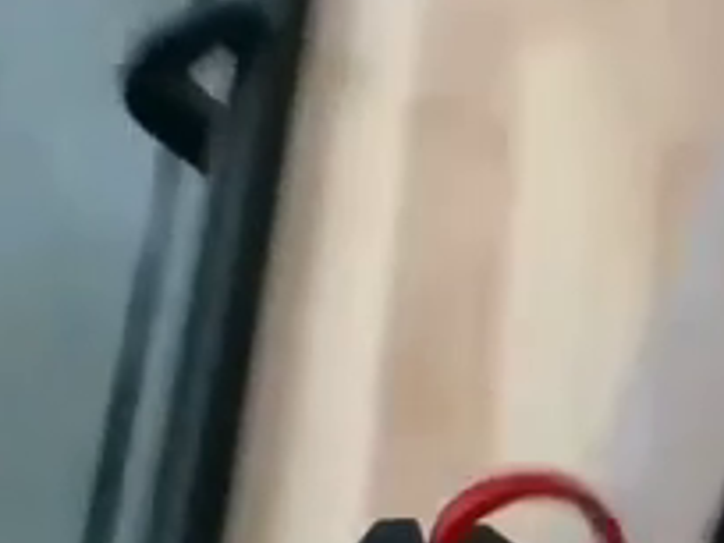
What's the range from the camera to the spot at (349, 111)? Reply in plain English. Approximately 41.1 cm.
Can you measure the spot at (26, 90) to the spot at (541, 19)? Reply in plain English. It comes to 241.2 cm.
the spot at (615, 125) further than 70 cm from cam Nope.
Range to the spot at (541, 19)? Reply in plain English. Roughly 37.0 cm from the viewpoint.
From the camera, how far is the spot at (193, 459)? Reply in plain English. I'd estimate 35.8 cm.
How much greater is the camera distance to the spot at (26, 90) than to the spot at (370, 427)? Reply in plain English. My estimate is 227.8 cm.
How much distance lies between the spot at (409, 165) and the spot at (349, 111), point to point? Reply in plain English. 4.3 cm or so.
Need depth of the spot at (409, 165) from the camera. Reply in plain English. Approximately 37.9 cm.
